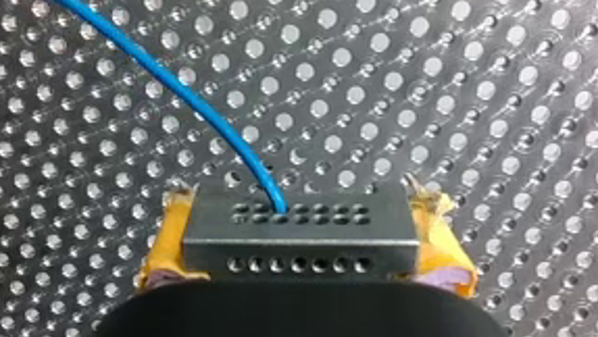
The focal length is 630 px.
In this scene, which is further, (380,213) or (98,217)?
(98,217)

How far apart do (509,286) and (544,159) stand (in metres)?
0.08

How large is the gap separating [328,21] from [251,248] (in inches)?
9.11

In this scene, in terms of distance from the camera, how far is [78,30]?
33.6 centimetres

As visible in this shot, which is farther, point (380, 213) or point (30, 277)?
point (30, 277)

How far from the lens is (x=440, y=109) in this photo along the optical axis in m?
0.33

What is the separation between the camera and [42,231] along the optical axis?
1.227 feet

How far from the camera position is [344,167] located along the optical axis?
34.2 centimetres

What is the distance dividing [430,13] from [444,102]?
47 millimetres

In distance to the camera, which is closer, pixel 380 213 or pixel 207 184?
pixel 380 213

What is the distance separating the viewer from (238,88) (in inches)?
12.98

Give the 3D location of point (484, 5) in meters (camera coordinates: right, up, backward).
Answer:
(0.092, 0.081, -0.315)

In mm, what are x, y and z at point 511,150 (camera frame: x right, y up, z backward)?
(113, 9, -333)

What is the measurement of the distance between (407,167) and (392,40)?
69 millimetres

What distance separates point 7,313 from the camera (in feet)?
1.30

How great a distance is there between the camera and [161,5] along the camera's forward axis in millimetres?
326

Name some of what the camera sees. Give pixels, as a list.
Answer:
- grey connector [296, 256]

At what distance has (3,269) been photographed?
0.39 meters
